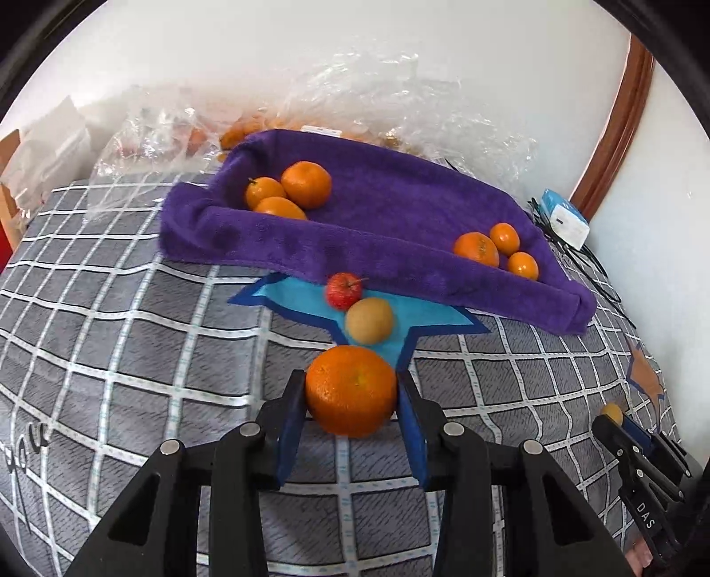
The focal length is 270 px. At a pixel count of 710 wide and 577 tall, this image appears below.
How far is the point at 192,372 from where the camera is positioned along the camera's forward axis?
0.117 meters

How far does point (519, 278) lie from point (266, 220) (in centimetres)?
18.2

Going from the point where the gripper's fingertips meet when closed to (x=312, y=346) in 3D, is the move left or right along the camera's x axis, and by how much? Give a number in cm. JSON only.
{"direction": "left", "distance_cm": 2.0}

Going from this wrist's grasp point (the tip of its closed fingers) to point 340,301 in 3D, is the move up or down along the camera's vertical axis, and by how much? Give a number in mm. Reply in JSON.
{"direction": "up", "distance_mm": 39}

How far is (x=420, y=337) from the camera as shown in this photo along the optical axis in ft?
0.553

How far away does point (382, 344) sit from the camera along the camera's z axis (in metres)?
0.159

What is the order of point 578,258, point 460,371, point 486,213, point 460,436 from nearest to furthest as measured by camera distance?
point 460,436 → point 460,371 → point 486,213 → point 578,258

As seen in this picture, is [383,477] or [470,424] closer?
[383,477]

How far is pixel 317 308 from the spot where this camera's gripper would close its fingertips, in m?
0.053

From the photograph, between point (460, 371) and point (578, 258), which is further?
point (578, 258)

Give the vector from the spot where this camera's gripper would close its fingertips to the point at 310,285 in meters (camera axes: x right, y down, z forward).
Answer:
(-0.025, -0.049, 0.043)

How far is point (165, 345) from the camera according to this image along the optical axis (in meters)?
0.121

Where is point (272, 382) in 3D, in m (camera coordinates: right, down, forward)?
(-0.038, 0.036, 0.126)

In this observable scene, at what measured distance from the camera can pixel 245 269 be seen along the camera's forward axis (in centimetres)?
16.8

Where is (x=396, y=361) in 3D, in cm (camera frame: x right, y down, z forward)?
(2.6, 3.1, 15.3)

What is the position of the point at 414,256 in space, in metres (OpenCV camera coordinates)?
(0.040, -0.033, 0.167)

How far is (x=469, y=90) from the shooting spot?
326mm

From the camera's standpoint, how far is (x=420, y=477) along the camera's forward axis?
0.220ft

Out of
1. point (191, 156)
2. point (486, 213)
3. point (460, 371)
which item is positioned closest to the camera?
point (460, 371)

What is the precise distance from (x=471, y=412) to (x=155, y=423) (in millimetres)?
167

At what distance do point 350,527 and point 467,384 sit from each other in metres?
0.106

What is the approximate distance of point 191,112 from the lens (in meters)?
0.224

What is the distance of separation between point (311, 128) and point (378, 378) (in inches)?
13.60

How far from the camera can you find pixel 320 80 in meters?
0.290

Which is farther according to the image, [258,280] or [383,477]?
[258,280]

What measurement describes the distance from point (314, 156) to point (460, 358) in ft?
0.864

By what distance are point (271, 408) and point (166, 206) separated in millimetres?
146
